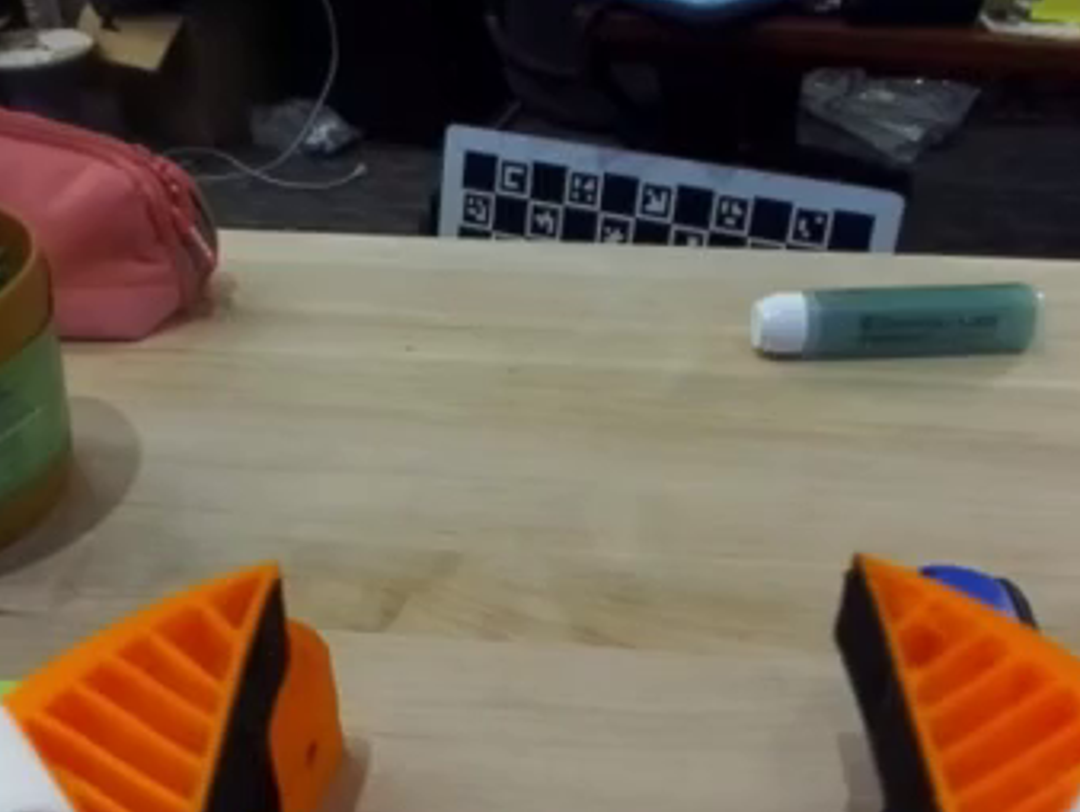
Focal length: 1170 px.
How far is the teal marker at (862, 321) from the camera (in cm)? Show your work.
Real span ≈ 13.5 cm
Edge pixels: (752, 321), (1036, 321)
Span in pixels = 1036 − 752 = 284 px
Distance = focal length × real span / span in pixels = 1170 × 13.5 / 284 = 55.6 cm
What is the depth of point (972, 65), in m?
1.293
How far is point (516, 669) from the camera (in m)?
0.396
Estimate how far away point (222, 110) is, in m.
3.165
